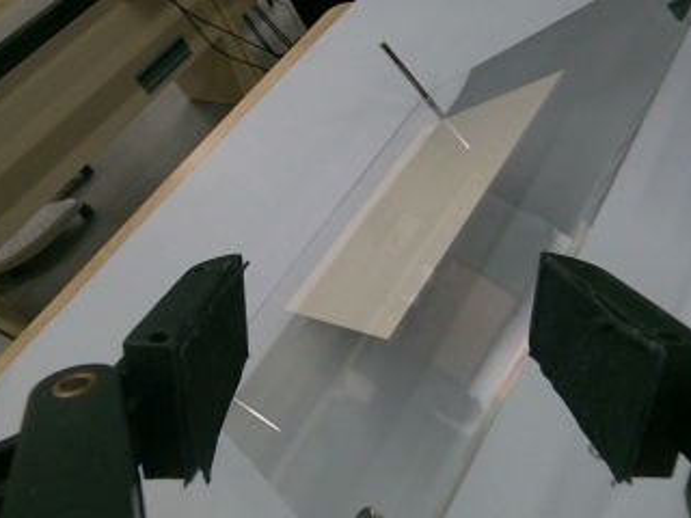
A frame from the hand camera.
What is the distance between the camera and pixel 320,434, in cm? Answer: 27.9 cm
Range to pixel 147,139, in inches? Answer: 80.5 in
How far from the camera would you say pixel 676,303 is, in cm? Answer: 24.9 cm
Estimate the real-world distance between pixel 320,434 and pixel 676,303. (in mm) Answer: 210 mm
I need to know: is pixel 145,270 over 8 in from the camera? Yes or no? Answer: yes
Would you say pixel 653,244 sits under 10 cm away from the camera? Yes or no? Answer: no
